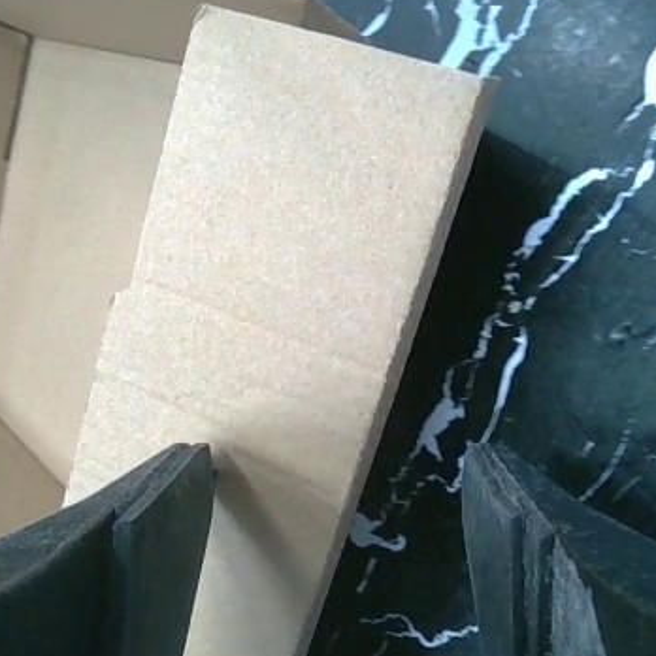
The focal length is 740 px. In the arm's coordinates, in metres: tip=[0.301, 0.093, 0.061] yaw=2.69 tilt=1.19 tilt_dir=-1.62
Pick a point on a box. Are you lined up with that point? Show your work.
Box: at (196, 198)
Going straight down, the gripper lands at: (332, 457)
Offset right in the image ≈ -0.014 m
Offset up in the image ≈ 0.051 m
Image right, in the arm's axes = (cos(yaw), sin(yaw)) = (cos(2.69), sin(2.69)) = (-0.900, 0.436)
Image up, in the arm's axes = (-sin(yaw), cos(yaw)) = (-0.436, -0.900)
Move = offset right × image right + offset up × image up = -0.014 × (-0.900, 0.436) + 0.051 × (-0.436, -0.900) = (-0.010, -0.052) m
New position = tip + move = (0.301, 0.093) + (-0.010, -0.052) = (0.291, 0.041) m
Length of the move = √((-0.010)² + (-0.052)²) = 0.053 m
Lined up (within 0.02 m)? 0.053 ≥ 0.02, so no
